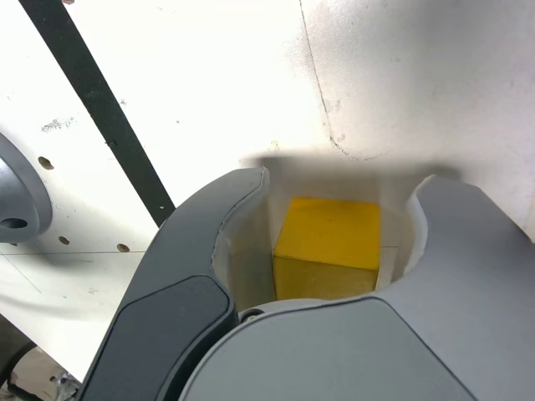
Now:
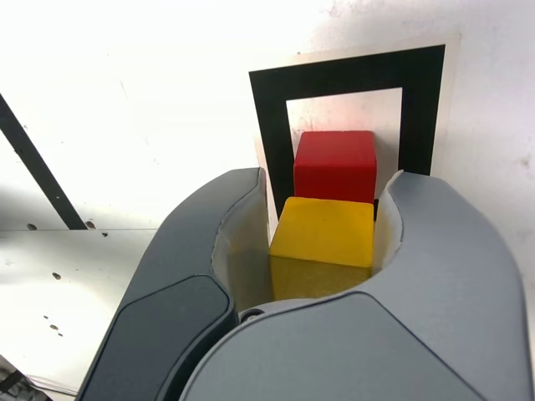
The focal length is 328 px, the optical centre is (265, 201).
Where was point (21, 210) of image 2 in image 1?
[110, 226]
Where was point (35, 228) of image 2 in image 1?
[127, 249]
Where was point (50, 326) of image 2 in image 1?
hidden
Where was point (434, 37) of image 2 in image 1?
out of view
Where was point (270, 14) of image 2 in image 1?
out of view
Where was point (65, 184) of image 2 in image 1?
[175, 188]
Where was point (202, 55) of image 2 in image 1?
out of view
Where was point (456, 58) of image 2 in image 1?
out of view
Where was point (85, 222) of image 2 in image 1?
hidden
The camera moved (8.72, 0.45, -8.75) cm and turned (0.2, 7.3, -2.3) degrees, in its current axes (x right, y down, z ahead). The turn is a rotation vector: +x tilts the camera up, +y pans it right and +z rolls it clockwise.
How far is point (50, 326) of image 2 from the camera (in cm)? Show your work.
Same point in image 1: hidden, so can't triangulate
Depth by eye ≈ 40.5 cm
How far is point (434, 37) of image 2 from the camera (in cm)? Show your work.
Same point in image 1: out of view, so can't triangulate
Depth by eye ≈ 15.3 cm
